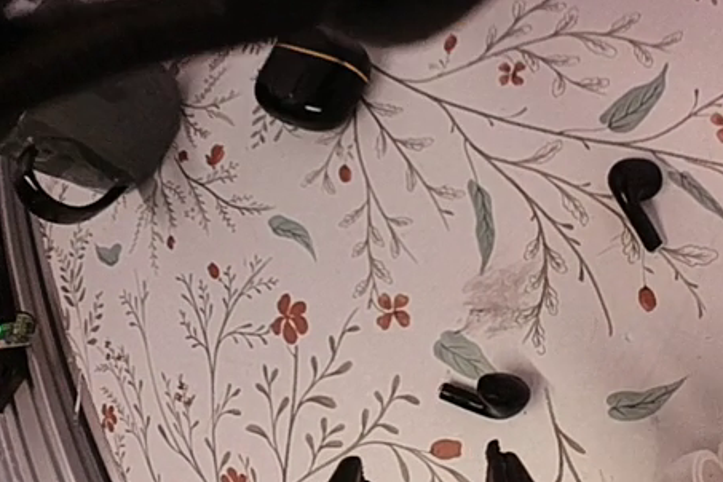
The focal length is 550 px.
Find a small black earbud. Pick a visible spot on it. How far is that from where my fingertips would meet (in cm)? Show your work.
Where the fingertips would meet: pixel (427, 476), depth ~ 9.3 cm
Small black earbud: pixel (636, 177), depth ~ 16.9 cm
Ahead = object depth - fingertip depth = 16.9 - 9.3 = 7.6 cm
Right of the fingertips ~ 6.9 cm
Down from the fingertips ~ -5.9 cm
Straight-line distance = sqrt(ahead**2 + right**2 + down**2) = sqrt(7.6**2 + 6.9**2 + (-5.9)**2) = 11.8 cm
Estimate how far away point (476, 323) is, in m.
0.18
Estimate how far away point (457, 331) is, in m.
0.19
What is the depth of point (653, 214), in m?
0.17
